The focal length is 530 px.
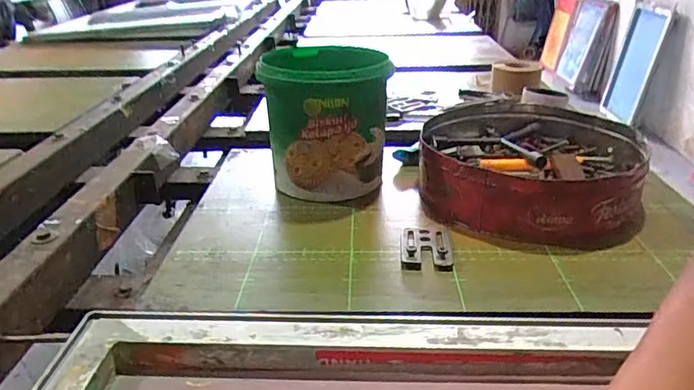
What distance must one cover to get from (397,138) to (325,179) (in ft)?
0.903

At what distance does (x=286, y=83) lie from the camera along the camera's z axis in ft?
1.985

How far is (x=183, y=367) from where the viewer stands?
399 millimetres

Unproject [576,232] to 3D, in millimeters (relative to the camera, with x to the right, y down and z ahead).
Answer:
(241, 39, 555)

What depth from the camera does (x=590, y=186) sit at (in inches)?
21.07

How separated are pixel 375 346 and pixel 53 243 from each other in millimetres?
323

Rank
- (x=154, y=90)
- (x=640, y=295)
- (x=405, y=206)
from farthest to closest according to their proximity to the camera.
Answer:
1. (x=154, y=90)
2. (x=405, y=206)
3. (x=640, y=295)

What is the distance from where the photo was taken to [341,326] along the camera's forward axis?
40.3 centimetres

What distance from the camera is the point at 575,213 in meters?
0.544

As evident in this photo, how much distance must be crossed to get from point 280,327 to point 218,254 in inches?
7.05

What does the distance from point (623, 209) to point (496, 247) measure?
5.59 inches

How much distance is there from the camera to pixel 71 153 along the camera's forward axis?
0.752 meters

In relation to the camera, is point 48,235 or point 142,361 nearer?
point 142,361

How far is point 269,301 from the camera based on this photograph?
1.583 feet

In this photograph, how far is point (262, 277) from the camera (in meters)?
0.521

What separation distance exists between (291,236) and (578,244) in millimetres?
308

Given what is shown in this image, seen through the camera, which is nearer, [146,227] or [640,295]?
[640,295]

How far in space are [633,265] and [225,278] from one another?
40.0 cm

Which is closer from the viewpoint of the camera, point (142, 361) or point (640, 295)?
point (142, 361)

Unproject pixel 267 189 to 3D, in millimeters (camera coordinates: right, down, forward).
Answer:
(-103, -7, 685)

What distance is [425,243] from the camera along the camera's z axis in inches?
22.05

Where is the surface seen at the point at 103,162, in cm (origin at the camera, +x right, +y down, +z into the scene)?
(-37.5, -4.9, 81.6)

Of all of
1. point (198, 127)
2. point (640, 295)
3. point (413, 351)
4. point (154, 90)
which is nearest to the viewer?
point (413, 351)
